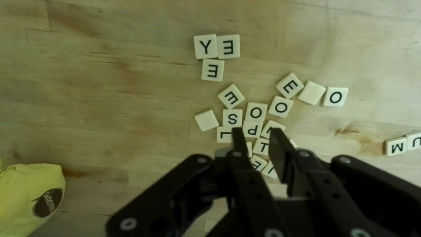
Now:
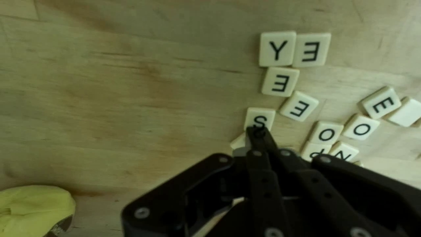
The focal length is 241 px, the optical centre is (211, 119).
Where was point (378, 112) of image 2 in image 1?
[288, 92]
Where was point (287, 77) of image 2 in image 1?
[216, 66]
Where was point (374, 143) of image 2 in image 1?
[296, 121]
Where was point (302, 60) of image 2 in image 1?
[223, 53]
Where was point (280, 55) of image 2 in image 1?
[208, 50]
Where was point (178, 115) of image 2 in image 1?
[144, 99]
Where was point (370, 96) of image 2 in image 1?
[280, 80]
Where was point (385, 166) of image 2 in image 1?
[312, 143]
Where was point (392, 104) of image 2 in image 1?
[297, 85]
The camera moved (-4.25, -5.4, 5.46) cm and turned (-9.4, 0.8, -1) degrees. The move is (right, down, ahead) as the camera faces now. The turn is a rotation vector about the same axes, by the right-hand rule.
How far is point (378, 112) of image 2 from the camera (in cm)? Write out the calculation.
In image 1: (288, 92)
Lens distortion: small
With the camera's turn undone = (288, 92) rotated by (9.4, -0.8, 1) degrees = (288, 52)
Shift in x = 288 - 378 = -90 px
Pixels from centre = 288 - 211 = 77 px
Depth = (focal length * move right - pixels from centre * move ahead) / shift = (241 * (-4.25) - 77 * 5.46) / (-90) = (-1024.25 - 420.42) / (-90) = -1444.67 / (-90) = 16.1 cm
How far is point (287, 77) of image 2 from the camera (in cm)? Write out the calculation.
In image 1: (216, 66)
Lens distortion: small
With the camera's turn undone = (216, 66) rotated by (9.4, -0.8, 1) degrees = (214, 23)
Shift in x = 214 - 287 = -73 px
Pixels from centre = 214 - 211 = 3 px
Depth = (focal length * move right - pixels from centre * move ahead) / shift = (241 * (-4.25) - 3 * 5.46) / (-73) = (-1024.25 - 16.38) / (-73) = -1040.63 / (-73) = 14.3 cm
